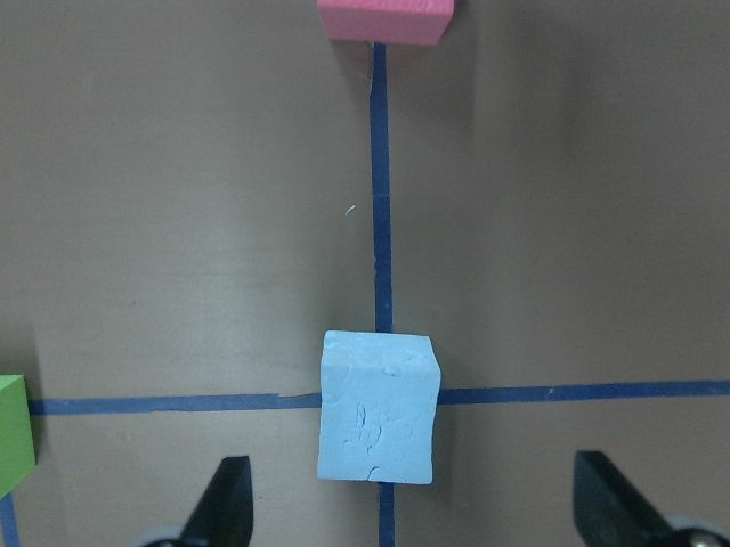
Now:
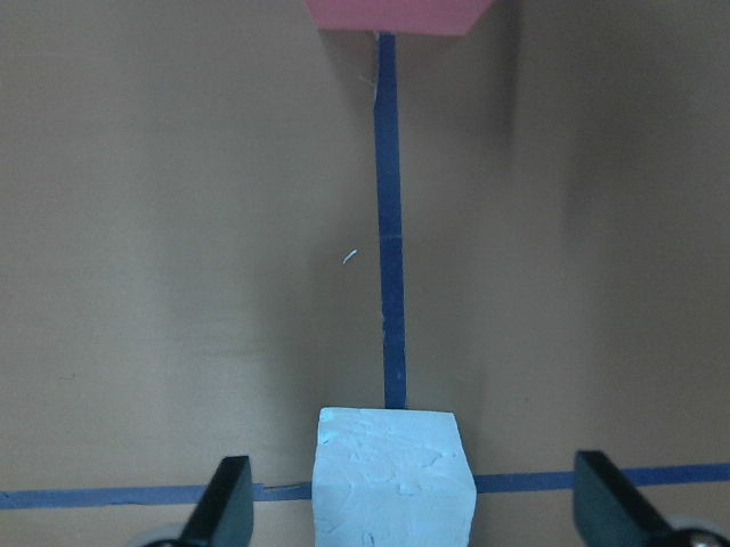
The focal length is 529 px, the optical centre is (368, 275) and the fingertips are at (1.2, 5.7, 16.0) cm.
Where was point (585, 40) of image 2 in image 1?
[524, 50]
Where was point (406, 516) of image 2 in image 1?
[389, 391]
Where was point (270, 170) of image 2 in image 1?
[292, 143]
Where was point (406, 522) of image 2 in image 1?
[389, 396]
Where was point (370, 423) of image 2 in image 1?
[363, 339]
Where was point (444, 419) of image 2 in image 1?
[421, 339]
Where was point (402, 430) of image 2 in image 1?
[388, 343]
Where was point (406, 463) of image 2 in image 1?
[390, 358]
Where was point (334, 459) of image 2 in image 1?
[336, 355]
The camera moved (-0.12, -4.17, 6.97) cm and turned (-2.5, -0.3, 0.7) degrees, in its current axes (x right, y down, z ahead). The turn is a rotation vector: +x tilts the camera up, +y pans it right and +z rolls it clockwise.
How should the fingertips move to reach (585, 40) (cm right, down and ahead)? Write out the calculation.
Same point in image 1: (524, 50)
Lens distortion: small
Corrected for the turn = (524, 50) rotated by (2.5, 0.3, -0.7) degrees = (527, 20)
Parallax in x = 527 - 585 = -58 px
Pixels from centre = 527 - 368 = 159 px
Depth = (focal length · move right - pixels from centre · move ahead) / parallax = (529 · (-0.12) - 159 · 6.97) / (-58) = (-63.48 - 1108.23) / (-58) = -1171.71 / (-58) = 20.2 cm
Right of the camera = (x - centre x) · depth / focal length = (585 - 368) · 20.2 / 529 = 8.3 cm
Down from the camera = (y - centre y) · depth / focal length = (40 - 275) · 20.2 / 529 = -9.0 cm
From the fingertips = (right, down, depth) - fingertips = (8.3, -9.0, 20.2) - (1.2, 5.7, 16.0) = (7.1, -14.7, 4.2) cm
Between the fingers? no
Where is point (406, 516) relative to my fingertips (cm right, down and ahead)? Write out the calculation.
Same point in image 1: (389, 391)
Lens distortion: small
Corrected for the turn = (389, 391) rotated by (2.5, 0.3, -0.7) degrees = (393, 367)
Parallax in y = 367 - 516 = -149 px
Pixels from centre = 367 - 275 = 92 px
Depth = (focal length · move down - pixels from centre · move ahead) / parallax = (529 · (-4.17) - 92 · 6.97) / (-149) = (-2205.93 - 641.24) / (-149) = -2847.17 / (-149) = 19.1 cm
Right of the camera = (x - centre x) · depth / focal length = (406 - 368) · 19.1 / 529 = 1.4 cm
Down from the camera = (y - centre y) · depth / focal length = (516 - 275) · 19.1 / 529 = 8.7 cm
From the fingertips = (right, down, depth) - fingertips = (1.4, 8.7, 19.1) - (1.2, 5.7, 16.0) = (0.2, 3.0, 3.1) cm
Between the fingers? no
